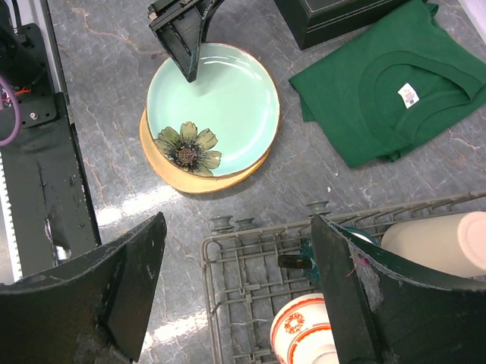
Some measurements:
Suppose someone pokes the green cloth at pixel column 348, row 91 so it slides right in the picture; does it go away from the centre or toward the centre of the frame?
Away from the centre.
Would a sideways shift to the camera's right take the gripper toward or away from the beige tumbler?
Toward.
